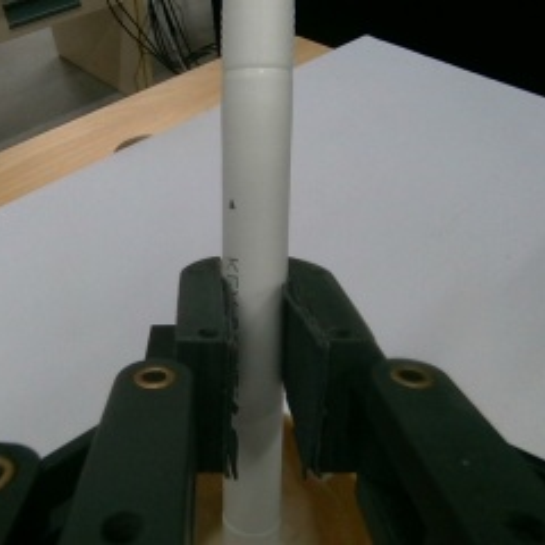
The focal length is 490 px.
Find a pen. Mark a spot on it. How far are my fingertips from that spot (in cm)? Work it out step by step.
Where the fingertips would meet: at (242, 305), depth ~ 11.4 cm
Pen: at (255, 205), depth ~ 8.7 cm
Forward = object depth - fingertip depth = 8.7 - 11.4 = -2.7 cm
Right of the fingertips ~ 0.0 cm
Down from the fingertips ~ -1.9 cm
Distance = sqrt(forward**2 + right**2 + down**2) = sqrt((-2.7)**2 + 0.0**2 + (-1.9)**2) = 3.3 cm
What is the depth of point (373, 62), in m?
0.432
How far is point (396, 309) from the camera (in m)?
0.245
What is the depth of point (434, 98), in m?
0.384
